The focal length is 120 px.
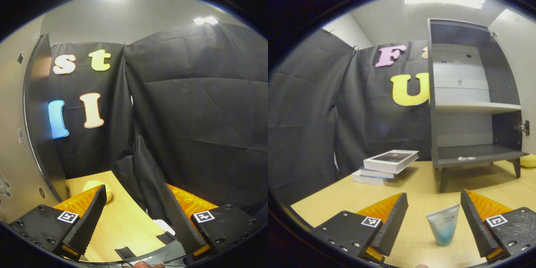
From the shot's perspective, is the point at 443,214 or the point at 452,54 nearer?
the point at 443,214

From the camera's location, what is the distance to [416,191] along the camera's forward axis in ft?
1.38

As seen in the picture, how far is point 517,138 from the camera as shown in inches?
12.76

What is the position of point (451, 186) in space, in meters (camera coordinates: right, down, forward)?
(0.192, 0.248, 0.414)

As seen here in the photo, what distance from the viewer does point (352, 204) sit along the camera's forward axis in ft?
1.09

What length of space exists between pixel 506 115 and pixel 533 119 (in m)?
0.20

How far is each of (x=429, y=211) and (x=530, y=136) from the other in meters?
0.47

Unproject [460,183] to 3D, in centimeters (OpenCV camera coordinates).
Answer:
(23.8, 24.5, 42.4)

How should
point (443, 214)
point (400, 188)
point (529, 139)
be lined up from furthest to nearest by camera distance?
point (400, 188) → point (529, 139) → point (443, 214)

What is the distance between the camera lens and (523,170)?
335mm

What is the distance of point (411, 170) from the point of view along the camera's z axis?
68.7 cm

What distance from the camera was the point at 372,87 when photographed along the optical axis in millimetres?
978

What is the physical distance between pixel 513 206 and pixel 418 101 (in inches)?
35.68

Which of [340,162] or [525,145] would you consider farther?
[340,162]

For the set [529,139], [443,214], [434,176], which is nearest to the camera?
[443,214]

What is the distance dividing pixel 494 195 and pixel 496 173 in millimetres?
214

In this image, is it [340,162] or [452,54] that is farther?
[340,162]

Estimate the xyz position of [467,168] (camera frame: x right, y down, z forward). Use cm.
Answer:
(36.3, 22.5, 57.3)

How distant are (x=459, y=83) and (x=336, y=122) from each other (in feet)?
3.35

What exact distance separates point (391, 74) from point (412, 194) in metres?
1.05

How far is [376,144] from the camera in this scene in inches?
37.89

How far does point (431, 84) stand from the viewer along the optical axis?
1.130 feet

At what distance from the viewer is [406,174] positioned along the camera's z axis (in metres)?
0.63
